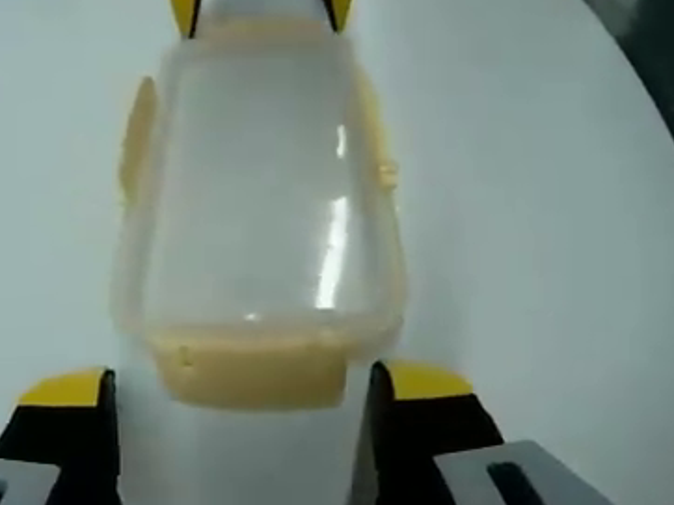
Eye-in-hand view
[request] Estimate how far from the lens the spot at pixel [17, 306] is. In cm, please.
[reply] Approximately 13.2 cm.
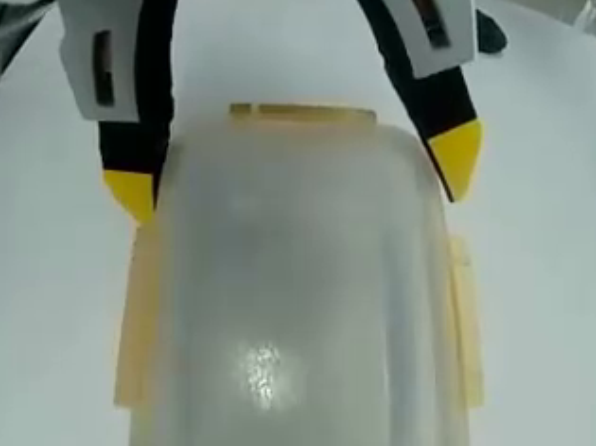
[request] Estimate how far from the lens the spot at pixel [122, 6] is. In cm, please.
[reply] Approximately 9.6 cm.
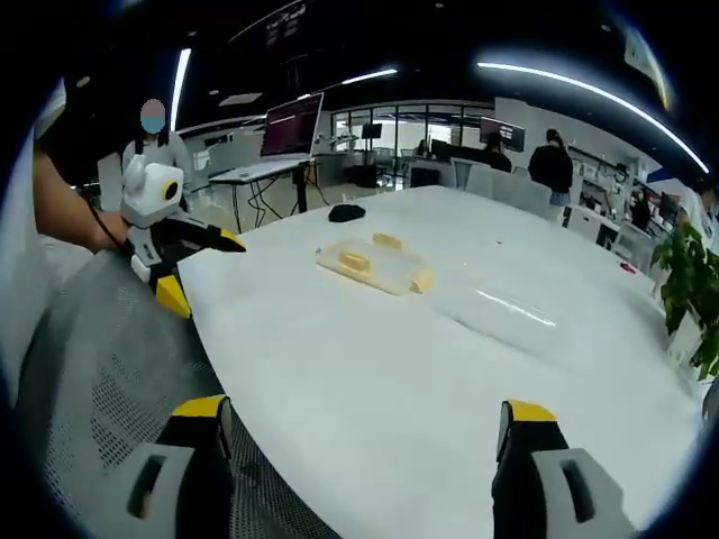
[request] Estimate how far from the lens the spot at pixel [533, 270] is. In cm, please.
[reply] Approximately 38.8 cm.
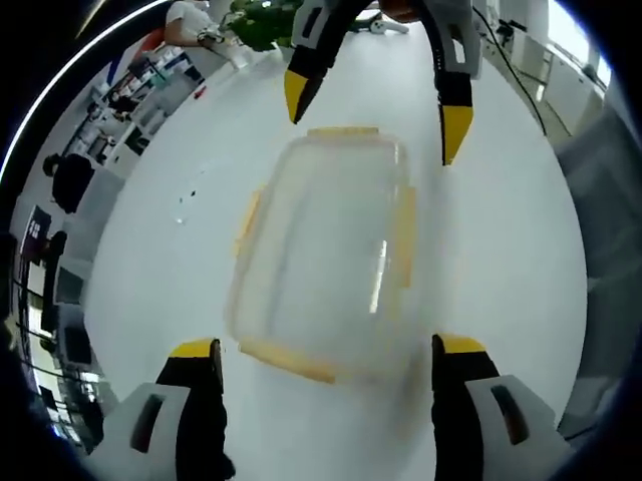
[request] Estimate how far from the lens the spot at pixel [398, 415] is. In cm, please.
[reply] Approximately 12.8 cm.
